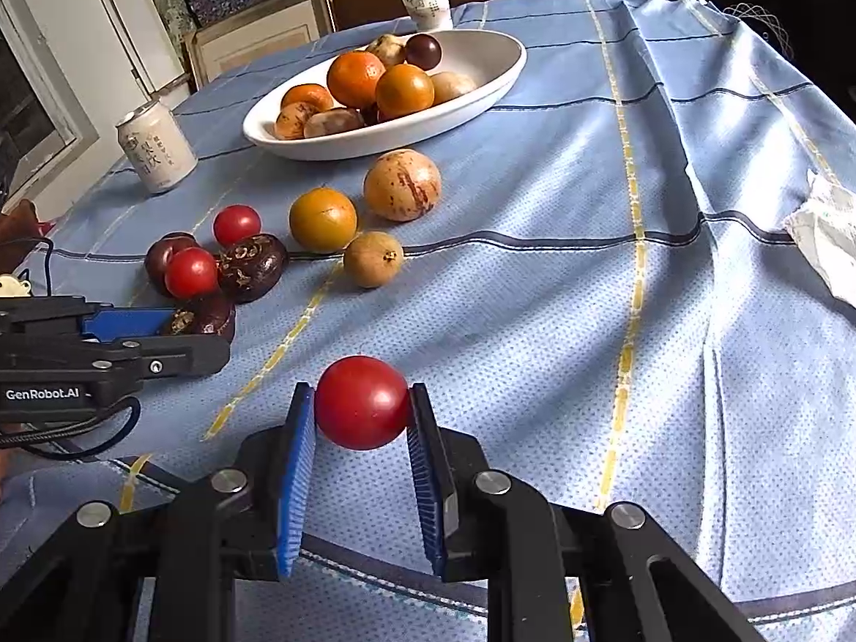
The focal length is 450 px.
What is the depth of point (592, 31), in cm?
40.9
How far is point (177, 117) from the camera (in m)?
0.67
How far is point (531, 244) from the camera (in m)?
0.21
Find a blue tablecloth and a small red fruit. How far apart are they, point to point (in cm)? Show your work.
Blue tablecloth: at (690, 341), depth ≈ 13.2 cm
Small red fruit: at (362, 401), depth ≈ 11.5 cm
Offset across the image ≈ 12.0 cm
Depth offset = 13.2 - 11.5 = 1.7 cm
Straight-line distance = √(offset across the image² + depth offset²) = √(12.0² + 1.7²) = 12.1 cm
